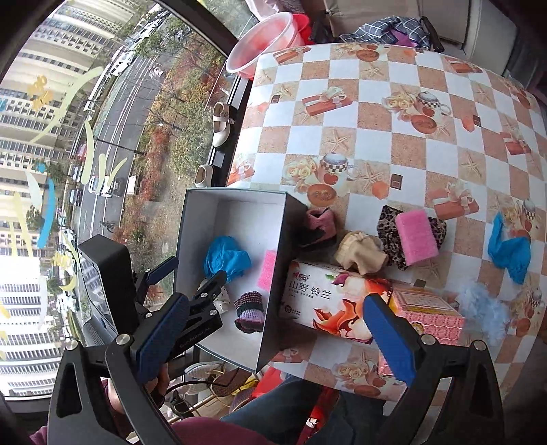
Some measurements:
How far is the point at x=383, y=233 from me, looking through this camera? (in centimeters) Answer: 29.3 cm
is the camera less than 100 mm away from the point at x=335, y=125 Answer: no
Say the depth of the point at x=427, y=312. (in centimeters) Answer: 15.6 cm
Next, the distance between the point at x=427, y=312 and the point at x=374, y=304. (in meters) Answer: 0.121 m
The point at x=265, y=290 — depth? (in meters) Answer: 0.390 m
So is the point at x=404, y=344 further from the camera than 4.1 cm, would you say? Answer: yes
